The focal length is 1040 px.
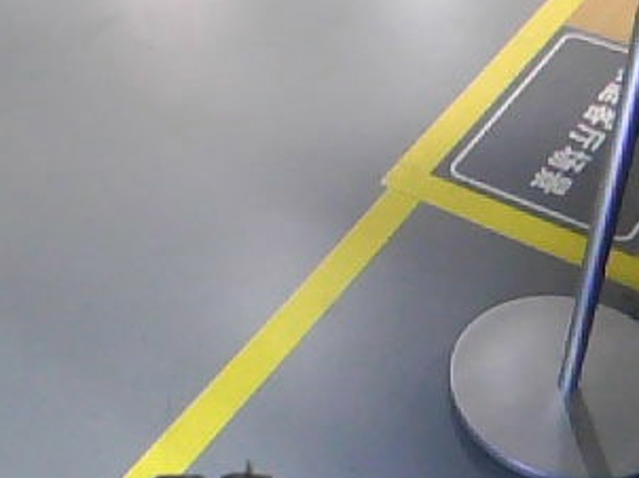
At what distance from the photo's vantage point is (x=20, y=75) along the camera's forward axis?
1821 millimetres

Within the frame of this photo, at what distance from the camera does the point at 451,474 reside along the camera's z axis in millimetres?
1224

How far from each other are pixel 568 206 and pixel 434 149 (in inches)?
8.75

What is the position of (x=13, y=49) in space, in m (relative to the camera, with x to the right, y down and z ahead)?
(-0.554, -0.345, 1.876)

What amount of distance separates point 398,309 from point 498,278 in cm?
14.8

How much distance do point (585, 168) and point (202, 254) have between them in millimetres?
587

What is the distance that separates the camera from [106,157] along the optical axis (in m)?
1.65

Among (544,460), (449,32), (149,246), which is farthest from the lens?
(449,32)

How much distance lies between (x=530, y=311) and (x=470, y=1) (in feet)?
2.60

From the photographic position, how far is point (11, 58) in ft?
6.10

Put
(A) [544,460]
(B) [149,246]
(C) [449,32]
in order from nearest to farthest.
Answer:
(A) [544,460]
(B) [149,246]
(C) [449,32]

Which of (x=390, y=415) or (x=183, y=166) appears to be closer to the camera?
(x=390, y=415)

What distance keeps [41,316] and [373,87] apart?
2.281ft

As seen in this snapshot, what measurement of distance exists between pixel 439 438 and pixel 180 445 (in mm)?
311

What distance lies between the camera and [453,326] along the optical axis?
1.39 metres

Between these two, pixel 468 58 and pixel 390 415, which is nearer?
pixel 390 415

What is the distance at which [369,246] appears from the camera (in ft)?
4.92

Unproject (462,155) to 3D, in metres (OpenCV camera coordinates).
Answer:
(0.217, -0.127, 1.642)

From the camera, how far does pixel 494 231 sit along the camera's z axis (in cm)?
151.7

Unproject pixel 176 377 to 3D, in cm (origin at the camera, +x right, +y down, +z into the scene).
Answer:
(-18.3, 18.0, 133.2)

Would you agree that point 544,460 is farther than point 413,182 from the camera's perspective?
No

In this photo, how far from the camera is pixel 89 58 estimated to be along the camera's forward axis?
1856 millimetres

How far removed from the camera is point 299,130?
1.70m
